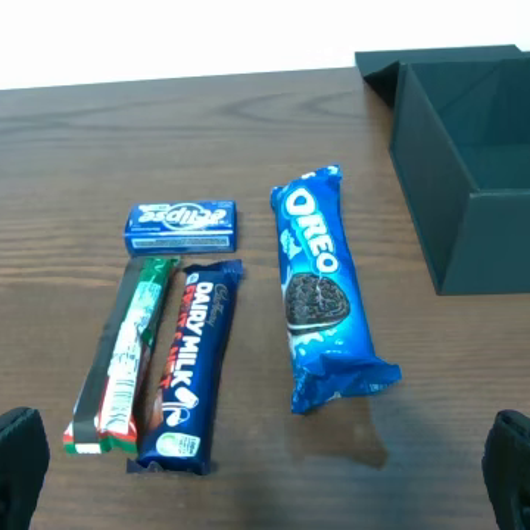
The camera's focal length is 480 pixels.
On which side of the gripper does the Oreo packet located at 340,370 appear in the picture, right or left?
right
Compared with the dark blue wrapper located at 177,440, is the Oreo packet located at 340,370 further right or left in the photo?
right
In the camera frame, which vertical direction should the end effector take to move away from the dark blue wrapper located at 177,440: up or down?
up
